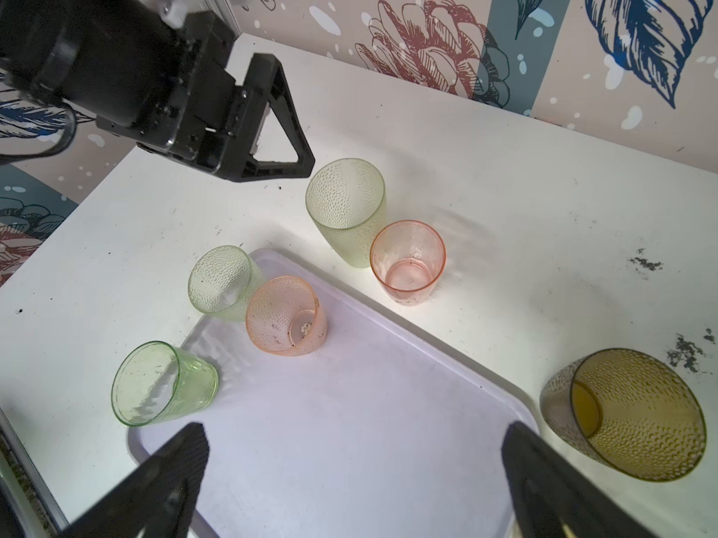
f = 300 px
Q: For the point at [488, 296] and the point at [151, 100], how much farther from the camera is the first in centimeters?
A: 19.5 centimetres
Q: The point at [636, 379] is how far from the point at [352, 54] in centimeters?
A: 57.8 centimetres
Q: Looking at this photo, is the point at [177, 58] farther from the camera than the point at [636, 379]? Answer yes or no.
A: no
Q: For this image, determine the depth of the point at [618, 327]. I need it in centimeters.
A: 31.2 centimetres
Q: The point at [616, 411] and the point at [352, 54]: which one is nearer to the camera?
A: the point at [616, 411]
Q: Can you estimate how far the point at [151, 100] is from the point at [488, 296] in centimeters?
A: 33.6 centimetres
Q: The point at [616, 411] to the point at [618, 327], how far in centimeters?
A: 8.4 centimetres
